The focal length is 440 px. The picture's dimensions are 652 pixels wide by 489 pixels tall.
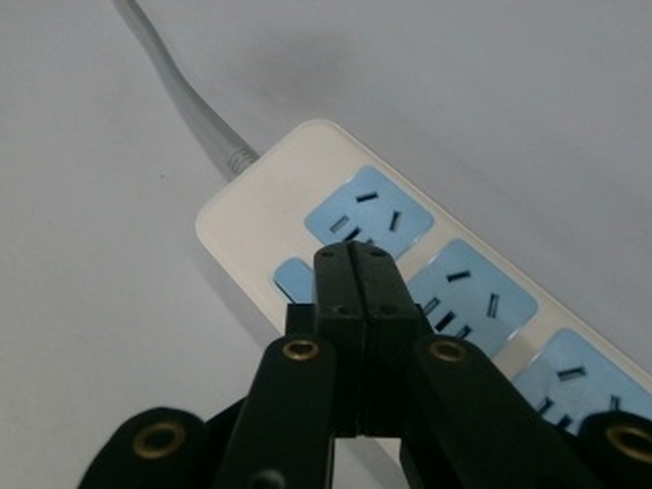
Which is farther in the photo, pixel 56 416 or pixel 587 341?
pixel 56 416

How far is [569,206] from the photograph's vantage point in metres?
0.182

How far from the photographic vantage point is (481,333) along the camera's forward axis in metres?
0.139

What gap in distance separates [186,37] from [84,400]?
19.2 centimetres

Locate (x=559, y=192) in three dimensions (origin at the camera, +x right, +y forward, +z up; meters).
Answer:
(0.094, 0.184, 0.021)

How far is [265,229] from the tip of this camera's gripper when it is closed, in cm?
5.5

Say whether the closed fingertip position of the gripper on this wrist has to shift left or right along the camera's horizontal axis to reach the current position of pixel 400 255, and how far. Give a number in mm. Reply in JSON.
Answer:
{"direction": "right", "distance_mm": 22}

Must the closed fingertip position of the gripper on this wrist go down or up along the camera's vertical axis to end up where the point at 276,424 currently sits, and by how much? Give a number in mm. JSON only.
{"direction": "down", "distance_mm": 17}

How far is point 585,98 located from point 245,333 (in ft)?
0.581

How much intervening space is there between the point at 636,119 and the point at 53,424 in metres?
0.270

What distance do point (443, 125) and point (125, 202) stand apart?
0.497 ft

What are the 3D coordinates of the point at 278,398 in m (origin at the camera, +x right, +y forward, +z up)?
(-0.007, 0.062, -0.022)

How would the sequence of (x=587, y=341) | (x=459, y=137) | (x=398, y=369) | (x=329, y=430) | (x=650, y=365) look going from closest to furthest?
(x=329, y=430) < (x=398, y=369) < (x=587, y=341) < (x=650, y=365) < (x=459, y=137)

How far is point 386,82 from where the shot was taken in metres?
0.214

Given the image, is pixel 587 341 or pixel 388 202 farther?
pixel 388 202

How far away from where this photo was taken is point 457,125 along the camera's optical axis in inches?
7.92

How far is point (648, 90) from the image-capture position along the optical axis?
19.5 cm

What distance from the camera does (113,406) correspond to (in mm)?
170

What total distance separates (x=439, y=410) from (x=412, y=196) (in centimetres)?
10.6

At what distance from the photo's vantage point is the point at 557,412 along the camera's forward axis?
0.129 metres

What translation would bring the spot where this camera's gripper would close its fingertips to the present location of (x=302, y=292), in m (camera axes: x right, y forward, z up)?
(-0.011, 0.037, -0.010)

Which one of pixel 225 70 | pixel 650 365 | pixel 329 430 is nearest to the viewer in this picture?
pixel 329 430

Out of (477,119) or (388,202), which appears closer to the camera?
(388,202)

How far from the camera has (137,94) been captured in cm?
23.0

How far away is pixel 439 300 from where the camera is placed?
0.144 m

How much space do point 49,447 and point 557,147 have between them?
23.9 cm

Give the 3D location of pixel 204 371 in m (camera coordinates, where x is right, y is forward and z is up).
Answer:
(-0.048, 0.171, -0.050)
